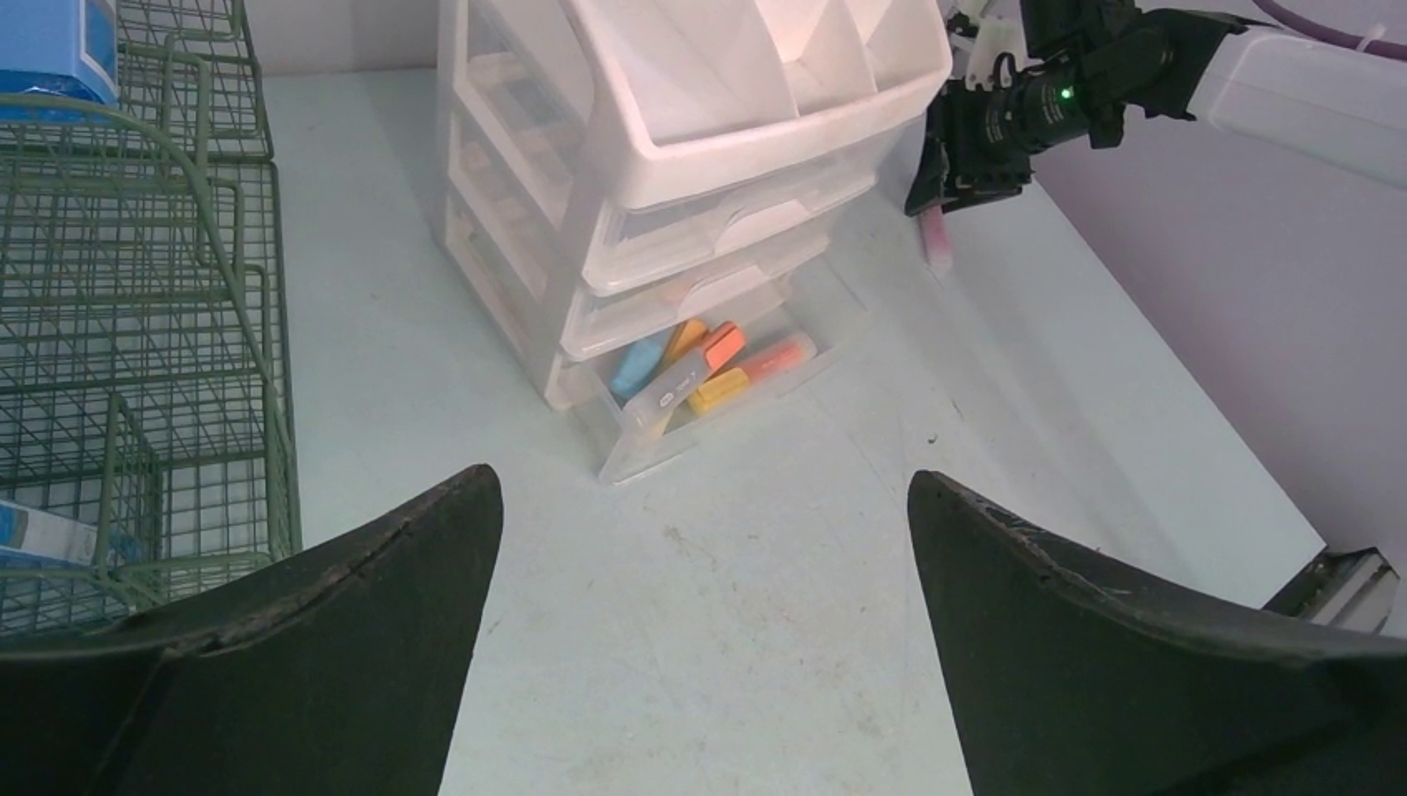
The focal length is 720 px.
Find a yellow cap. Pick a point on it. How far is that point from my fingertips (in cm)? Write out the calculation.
Where the fingertips would meet: at (699, 485), depth ≈ 14.9 cm
Yellow cap: at (730, 382), depth ≈ 50.5 cm
Ahead = object depth − fingertip depth = 50.5 − 14.9 = 35.6 cm
Right of the fingertips ≈ 1.8 cm
Down from the fingertips ≈ -3.1 cm
Distance = √(ahead² + right² + down²) = √(35.6² + 1.8² + (-3.1)²) = 35.8 cm
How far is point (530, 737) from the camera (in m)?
0.381
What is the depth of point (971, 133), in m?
0.602
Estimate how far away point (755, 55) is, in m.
0.347
